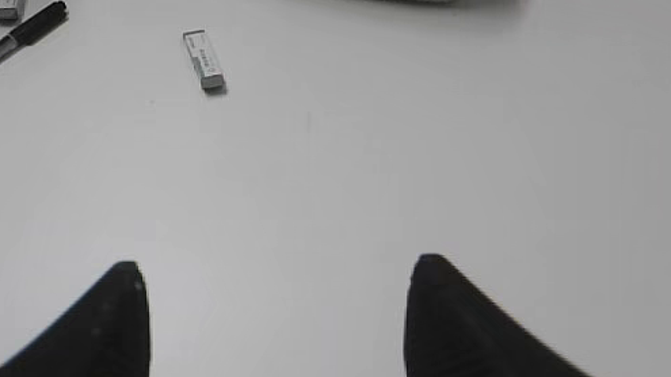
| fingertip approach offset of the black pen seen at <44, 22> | 386 mm |
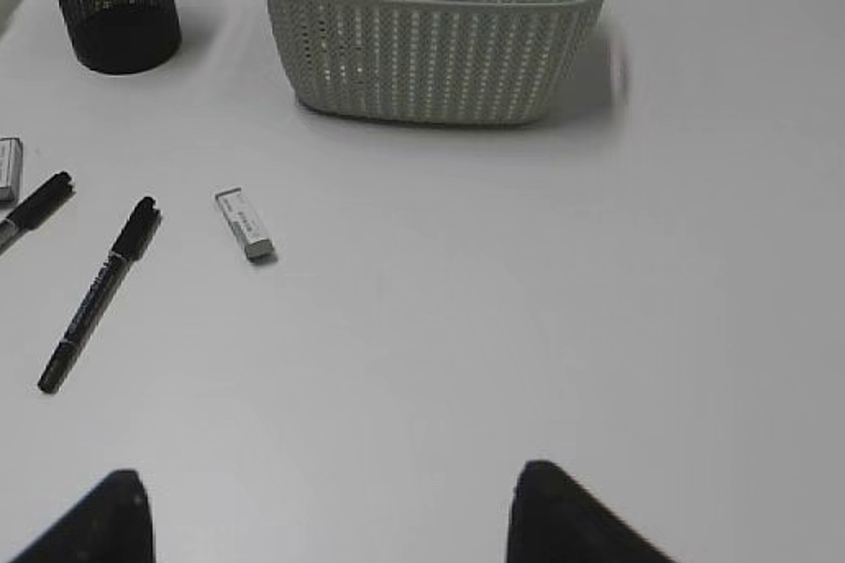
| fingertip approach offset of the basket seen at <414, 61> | 408 mm |
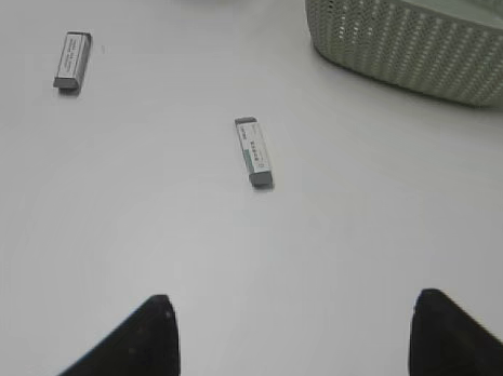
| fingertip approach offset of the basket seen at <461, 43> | 293 mm |
